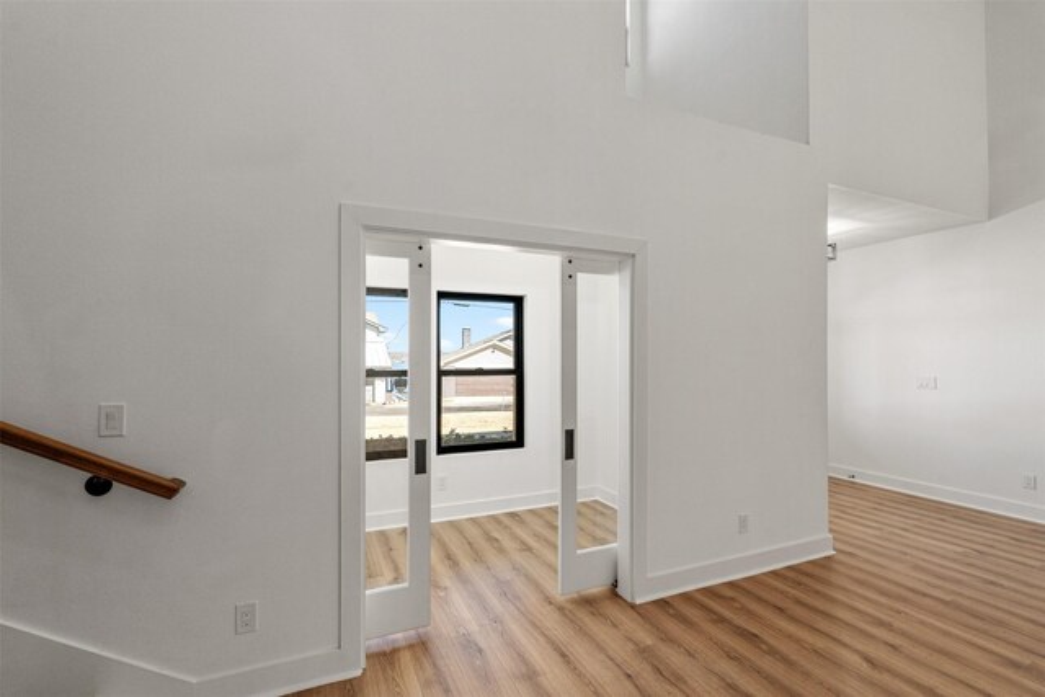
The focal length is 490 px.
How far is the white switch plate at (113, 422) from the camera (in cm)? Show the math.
Endpoints: (112, 403), (112, 437)
Real span ≈ 13.7 cm
Span in the image = 437 − 403 = 34 px
Distance = focal length × real span ÷ span in the image = 490 × 13.7 ÷ 34 = 197.4 cm
